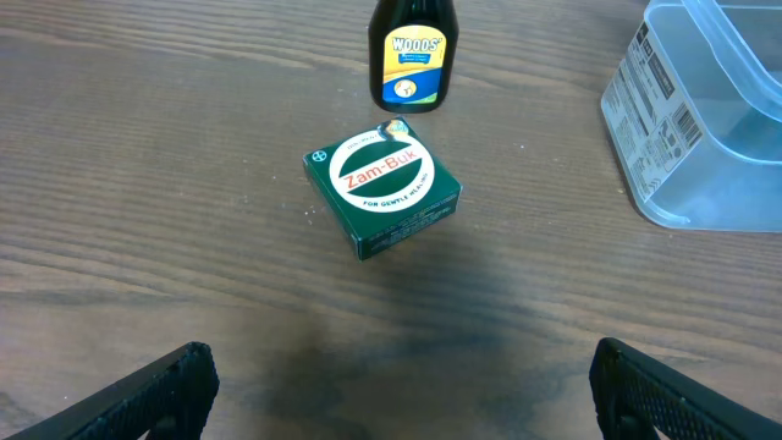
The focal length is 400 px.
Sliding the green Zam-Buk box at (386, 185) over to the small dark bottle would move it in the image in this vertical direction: up.
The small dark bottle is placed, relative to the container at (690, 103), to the left in this shot.
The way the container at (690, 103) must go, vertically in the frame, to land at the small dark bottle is up.
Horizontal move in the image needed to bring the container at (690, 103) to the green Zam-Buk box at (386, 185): left.
